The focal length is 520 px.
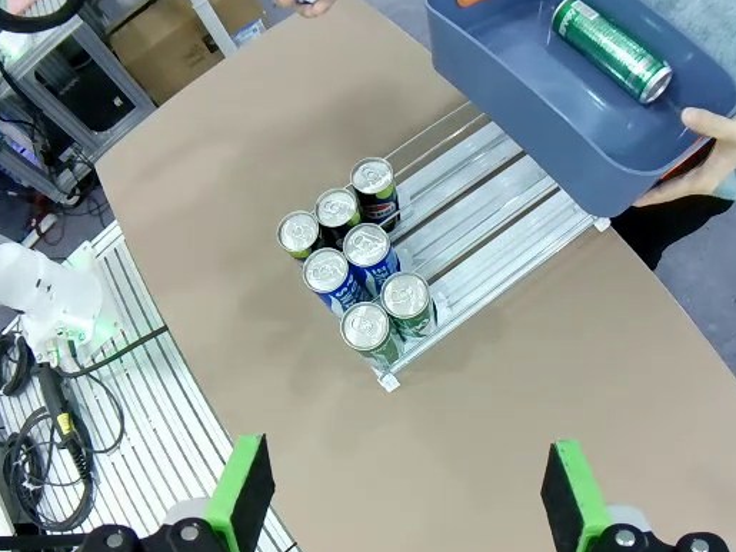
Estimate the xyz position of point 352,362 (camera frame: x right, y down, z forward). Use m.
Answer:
(-0.021, 0.114, 0.673)

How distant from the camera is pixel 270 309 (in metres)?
0.72

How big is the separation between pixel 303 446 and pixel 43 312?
55.9 cm

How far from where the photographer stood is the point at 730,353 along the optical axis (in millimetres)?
1363

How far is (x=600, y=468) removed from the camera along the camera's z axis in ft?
1.85

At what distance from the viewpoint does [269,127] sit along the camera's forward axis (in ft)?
2.71

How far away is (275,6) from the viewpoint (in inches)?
83.79

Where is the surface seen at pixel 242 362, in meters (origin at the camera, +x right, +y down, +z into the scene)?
(-0.178, 0.120, 0.704)

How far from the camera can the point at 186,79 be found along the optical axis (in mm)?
2012

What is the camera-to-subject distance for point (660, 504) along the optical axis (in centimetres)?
53.2

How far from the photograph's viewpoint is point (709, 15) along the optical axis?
39.7 centimetres

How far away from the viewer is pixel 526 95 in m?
0.40

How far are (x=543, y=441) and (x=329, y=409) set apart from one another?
279 mm

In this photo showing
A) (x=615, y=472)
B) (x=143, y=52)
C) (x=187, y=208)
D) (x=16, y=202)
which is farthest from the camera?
(x=16, y=202)

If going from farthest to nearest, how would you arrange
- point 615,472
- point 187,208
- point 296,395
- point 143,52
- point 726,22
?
point 143,52, point 187,208, point 296,395, point 615,472, point 726,22

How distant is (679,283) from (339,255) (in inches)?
54.52

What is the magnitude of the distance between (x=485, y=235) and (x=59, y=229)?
207.1 centimetres

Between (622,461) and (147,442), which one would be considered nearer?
(622,461)

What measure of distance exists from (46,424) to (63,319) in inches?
9.18

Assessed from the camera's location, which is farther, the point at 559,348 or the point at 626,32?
the point at 559,348

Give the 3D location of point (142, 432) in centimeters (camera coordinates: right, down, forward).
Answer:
(-41.2, 27.6, 84.3)

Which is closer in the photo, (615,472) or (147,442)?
(615,472)

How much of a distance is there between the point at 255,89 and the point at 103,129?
1.42 m
